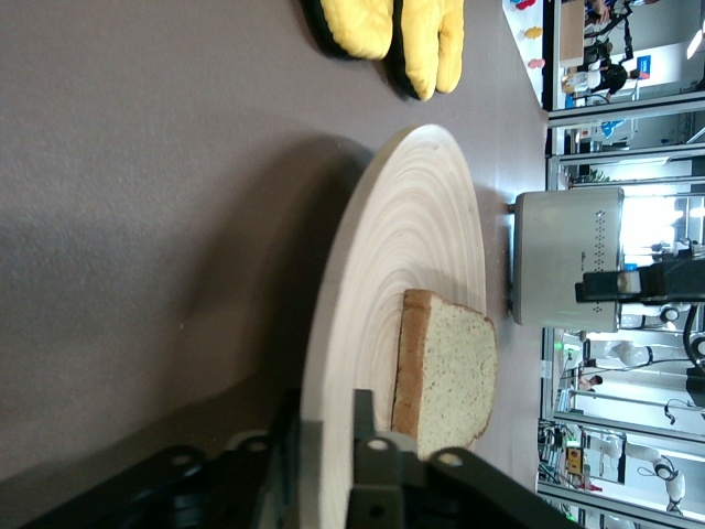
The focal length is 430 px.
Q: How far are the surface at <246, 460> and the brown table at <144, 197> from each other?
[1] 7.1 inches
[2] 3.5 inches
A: 2
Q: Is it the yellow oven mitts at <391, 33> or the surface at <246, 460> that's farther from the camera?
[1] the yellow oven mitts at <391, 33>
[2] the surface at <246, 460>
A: 1
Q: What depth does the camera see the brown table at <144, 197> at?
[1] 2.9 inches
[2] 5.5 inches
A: 2
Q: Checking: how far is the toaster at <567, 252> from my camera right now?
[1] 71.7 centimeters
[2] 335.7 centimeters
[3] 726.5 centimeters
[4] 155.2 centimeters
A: 1
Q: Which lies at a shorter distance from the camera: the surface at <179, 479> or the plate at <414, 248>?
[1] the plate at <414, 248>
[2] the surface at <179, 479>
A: 2
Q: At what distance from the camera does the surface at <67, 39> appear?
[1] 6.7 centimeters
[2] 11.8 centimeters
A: 2
